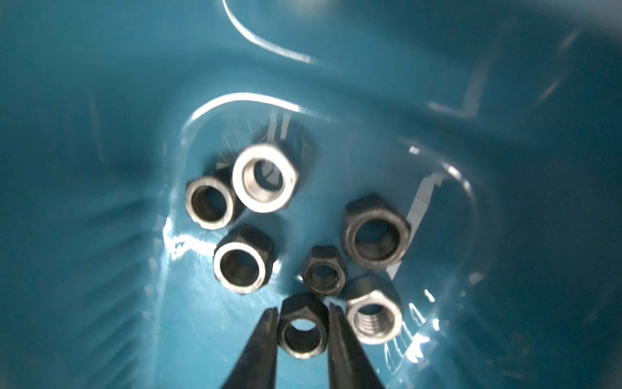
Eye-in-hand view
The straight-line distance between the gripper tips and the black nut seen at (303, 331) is 0.006 meters.
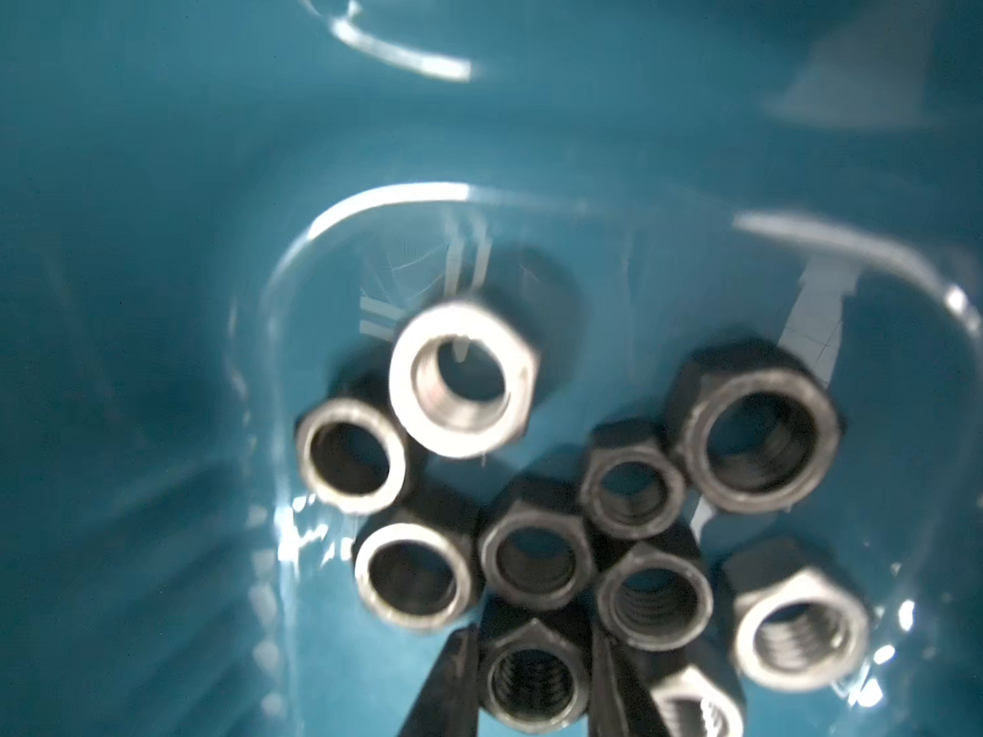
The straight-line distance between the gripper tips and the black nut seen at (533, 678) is 0.006 meters.
